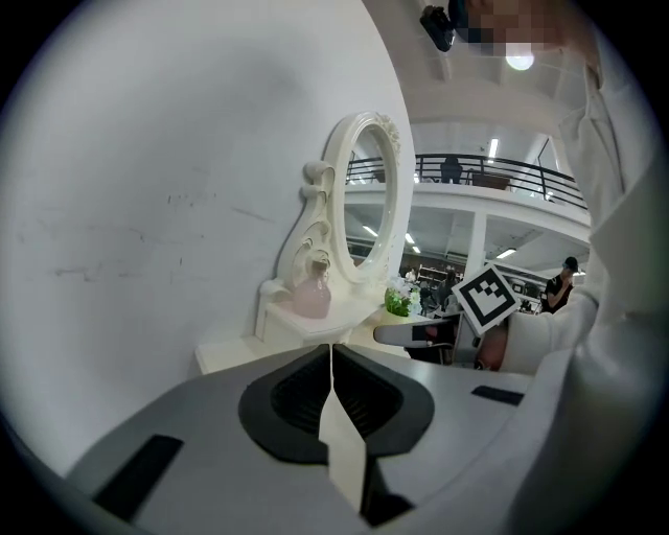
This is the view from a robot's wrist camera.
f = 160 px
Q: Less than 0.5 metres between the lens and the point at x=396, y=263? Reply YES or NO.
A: NO
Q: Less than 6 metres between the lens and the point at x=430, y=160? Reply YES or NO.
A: YES
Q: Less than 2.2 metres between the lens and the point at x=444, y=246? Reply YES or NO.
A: NO
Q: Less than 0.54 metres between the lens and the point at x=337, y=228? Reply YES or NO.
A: YES
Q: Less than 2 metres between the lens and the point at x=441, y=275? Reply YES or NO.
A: NO
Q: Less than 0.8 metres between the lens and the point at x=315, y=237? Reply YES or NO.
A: YES
